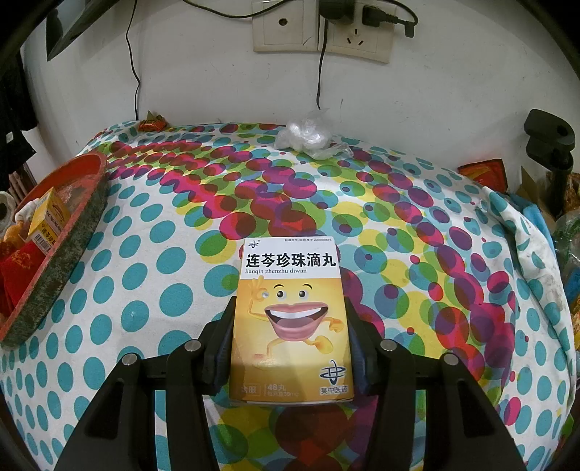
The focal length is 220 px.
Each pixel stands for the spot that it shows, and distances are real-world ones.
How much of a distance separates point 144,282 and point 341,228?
0.15 metres

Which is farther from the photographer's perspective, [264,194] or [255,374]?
[264,194]

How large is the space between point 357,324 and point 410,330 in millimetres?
54

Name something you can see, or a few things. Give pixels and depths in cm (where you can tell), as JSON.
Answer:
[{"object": "dotted tablecloth", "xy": [144, 261], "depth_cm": 14.8}, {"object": "black stand", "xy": [551, 144]}, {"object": "crumpled clear plastic bag", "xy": [308, 136]}, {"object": "small orange wrapper", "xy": [152, 125], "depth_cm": 31.4}]

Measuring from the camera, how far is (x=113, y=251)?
0.501ft

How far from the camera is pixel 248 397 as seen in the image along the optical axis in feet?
0.24

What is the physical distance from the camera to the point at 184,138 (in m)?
0.28

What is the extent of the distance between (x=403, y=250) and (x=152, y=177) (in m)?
0.27

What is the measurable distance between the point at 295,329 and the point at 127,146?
0.40 meters

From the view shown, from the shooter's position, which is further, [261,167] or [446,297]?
[261,167]

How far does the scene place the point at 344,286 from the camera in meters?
0.14

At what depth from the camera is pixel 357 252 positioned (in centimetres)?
15.4

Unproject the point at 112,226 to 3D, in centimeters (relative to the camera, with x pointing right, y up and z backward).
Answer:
(-17.8, 1.9, -17.2)

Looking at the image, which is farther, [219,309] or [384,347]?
[219,309]

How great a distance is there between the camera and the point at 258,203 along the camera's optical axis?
7.30 inches

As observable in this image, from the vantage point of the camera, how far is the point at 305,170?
0.22 m

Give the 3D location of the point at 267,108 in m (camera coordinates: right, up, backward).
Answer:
(-0.032, 0.196, -0.276)

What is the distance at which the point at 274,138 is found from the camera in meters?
0.27
